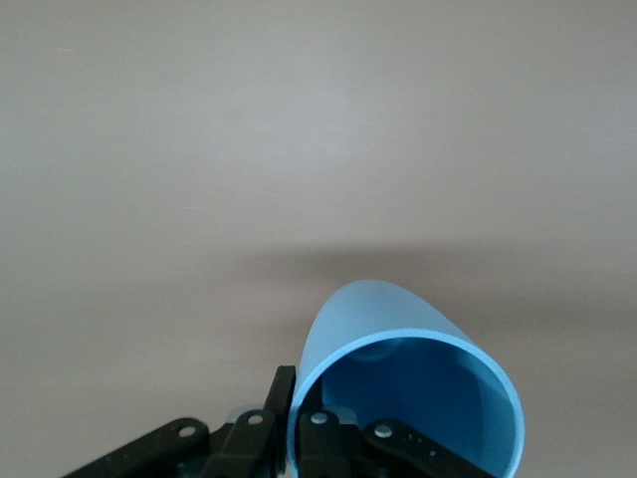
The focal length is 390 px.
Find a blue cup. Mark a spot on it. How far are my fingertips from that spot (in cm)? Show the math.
Where the fingertips would meet: at (297, 389), depth ~ 16.4 cm
Blue cup: at (388, 356), depth ~ 24.3 cm
Forward = object depth - fingertip depth = 24.3 - 16.4 = 7.9 cm
Right of the fingertips ~ 5.3 cm
Down from the fingertips ~ 0.9 cm
Total distance = sqrt(forward**2 + right**2 + down**2) = sqrt(7.9**2 + 5.3**2 + 0.9**2) = 9.6 cm
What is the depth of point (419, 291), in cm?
36.5
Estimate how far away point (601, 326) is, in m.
0.368
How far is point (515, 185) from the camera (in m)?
0.346
